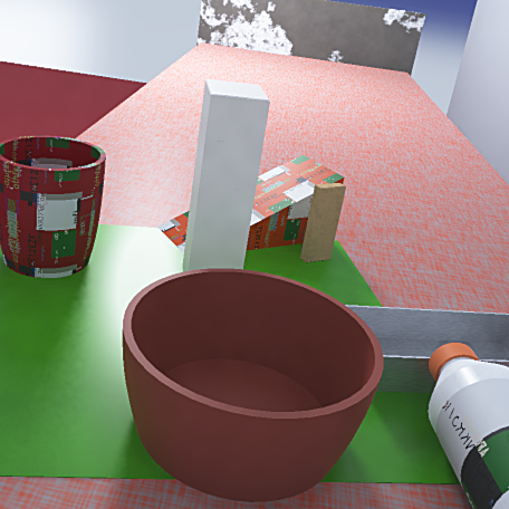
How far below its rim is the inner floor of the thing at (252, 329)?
about 0.061 m
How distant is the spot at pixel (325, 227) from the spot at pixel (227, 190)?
about 0.147 m
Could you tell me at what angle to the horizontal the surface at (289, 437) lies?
about 85 deg
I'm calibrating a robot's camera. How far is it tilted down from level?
about 25 deg
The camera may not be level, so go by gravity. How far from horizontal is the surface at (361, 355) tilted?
about 84 deg
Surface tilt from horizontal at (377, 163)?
about 0 deg
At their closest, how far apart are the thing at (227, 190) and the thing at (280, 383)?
about 0.068 m
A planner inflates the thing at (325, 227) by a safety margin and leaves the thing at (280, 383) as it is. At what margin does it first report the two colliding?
about 0.163 m
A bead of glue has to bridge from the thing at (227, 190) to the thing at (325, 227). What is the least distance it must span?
about 0.077 m
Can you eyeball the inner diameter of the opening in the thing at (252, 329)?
about 0.135 m
